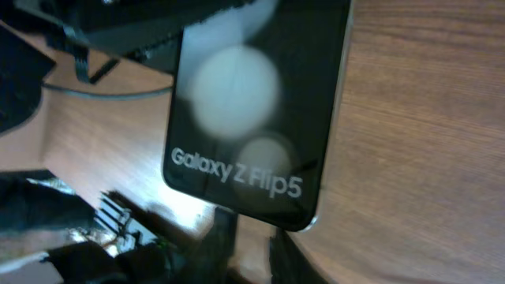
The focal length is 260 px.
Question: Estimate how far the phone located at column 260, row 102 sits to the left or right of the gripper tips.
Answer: 4 millimetres to the right.

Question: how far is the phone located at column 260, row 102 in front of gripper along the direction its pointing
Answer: 17 millimetres.

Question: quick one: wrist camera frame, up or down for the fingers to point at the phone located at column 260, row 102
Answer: Up.

